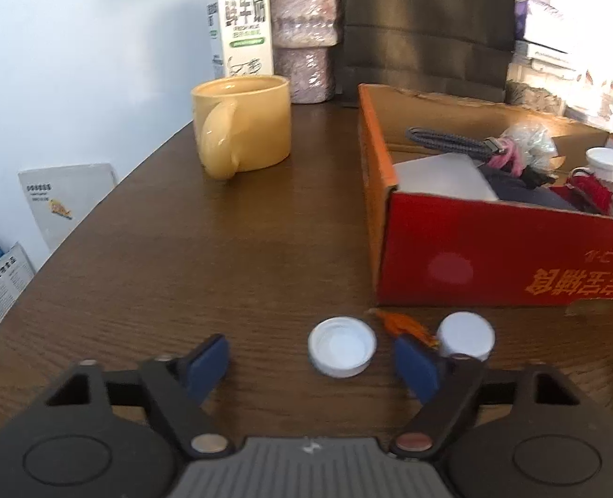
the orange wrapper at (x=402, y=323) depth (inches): 6.5
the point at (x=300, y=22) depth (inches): 16.7
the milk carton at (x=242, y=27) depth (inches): 15.7
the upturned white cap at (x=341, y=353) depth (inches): 6.0
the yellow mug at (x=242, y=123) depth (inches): 11.2
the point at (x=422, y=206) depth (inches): 5.6
